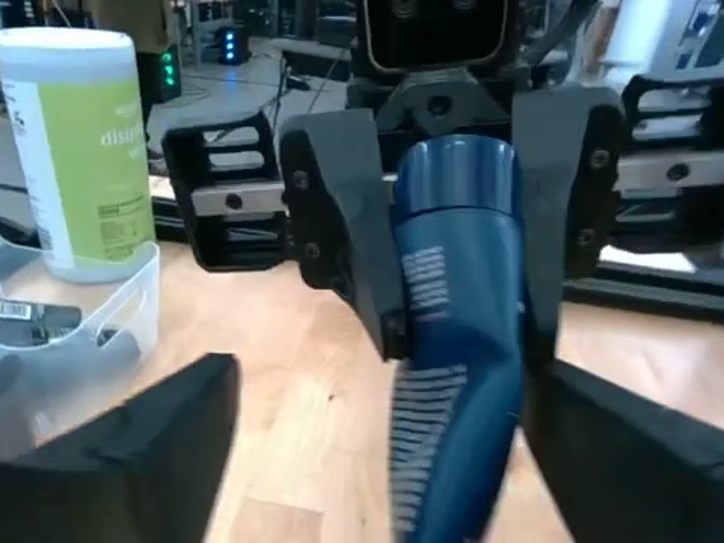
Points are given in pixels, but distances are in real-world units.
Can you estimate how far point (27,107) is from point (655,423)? In the real scene, point (655,423) and point (27,107) are separated by 45.4 cm, point to point.
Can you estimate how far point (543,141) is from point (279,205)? In the real scene, point (279,205) and point (543,141) are separated by 9.0 cm, point to point.
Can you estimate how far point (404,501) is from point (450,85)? In the real scene, point (450,85) and point (404,501) are separated by 12.6 cm, point to point.
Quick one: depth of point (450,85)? Along the camera's viewing axis, point (450,85) is 15.9 cm out.
